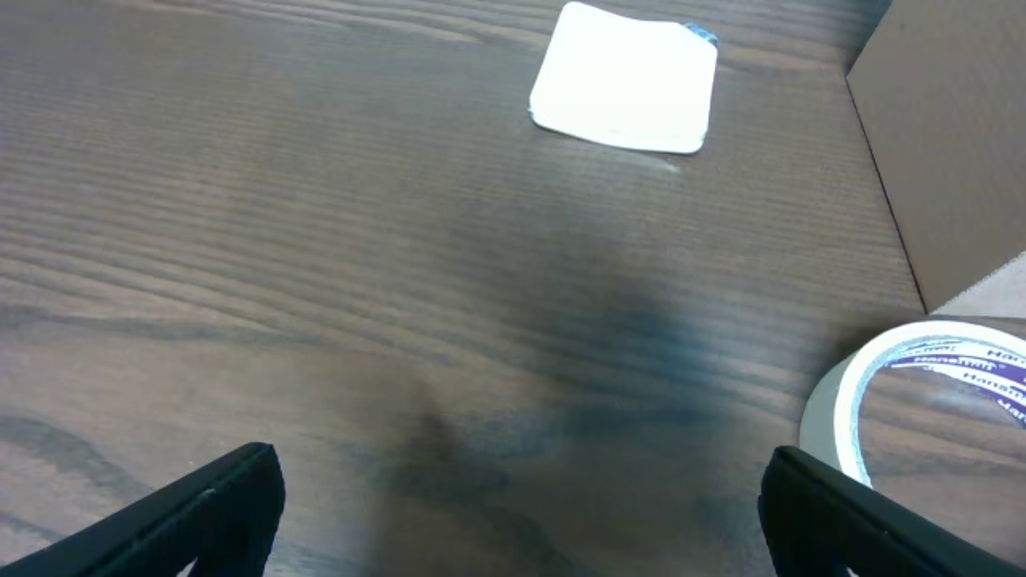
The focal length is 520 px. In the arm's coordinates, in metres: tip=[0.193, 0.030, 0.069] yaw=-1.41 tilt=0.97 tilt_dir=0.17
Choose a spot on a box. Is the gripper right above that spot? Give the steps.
Box: at (938, 71)
Where the gripper would land: (516, 521)
Gap right in the image ~ 0.157 m
Gap up in the image ~ 0.148 m
Image right, in the arm's axes = (cos(yaw), sin(yaw)) = (cos(-1.41), sin(-1.41)) = (0.160, -0.987)
Image up, in the arm's axes = (-sin(yaw), cos(yaw)) = (0.987, 0.160)
Move = gap right * image right + gap up * image up = 0.157 * (0.160, -0.987) + 0.148 * (0.987, 0.160) = (0.171, -0.131) m
New position = tip + move = (0.193, 0.030) + (0.171, -0.131) = (0.364, -0.101) m
Length of the move = sqrt(0.171**2 + (-0.131)**2) = 0.215 m
Lined up (within 0.02 m)? 0.215 >= 0.02, so no
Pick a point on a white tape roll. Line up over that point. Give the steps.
White tape roll: at (967, 351)
Where the gripper would land: (516, 521)
Gap right in the image ~ 0.149 m
Gap up in the image ~ 0.049 m
Image right, in the arm's axes = (cos(yaw), sin(yaw)) = (cos(-1.41), sin(-1.41)) = (0.160, -0.987)
Image up, in the arm's axes = (-sin(yaw), cos(yaw)) = (0.987, 0.160)
Move = gap right * image right + gap up * image up = 0.149 * (0.160, -0.987) + 0.049 * (0.987, 0.160) = (0.072, -0.139) m
New position = tip + move = (0.193, 0.030) + (0.072, -0.139) = (0.265, -0.109) m
Length of the move = sqrt(0.072**2 + (-0.139)**2) = 0.157 m
Lined up to begin with (within 0.02 m)? 0.157 >= 0.02, so no
